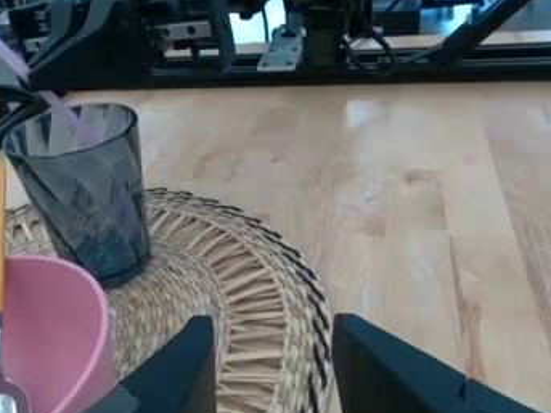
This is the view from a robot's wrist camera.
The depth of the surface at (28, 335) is 292 mm.
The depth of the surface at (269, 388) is 296 mm.
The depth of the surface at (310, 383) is 297 mm.
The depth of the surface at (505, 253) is 391 mm.
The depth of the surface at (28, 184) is 320 mm.
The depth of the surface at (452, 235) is 411 mm.
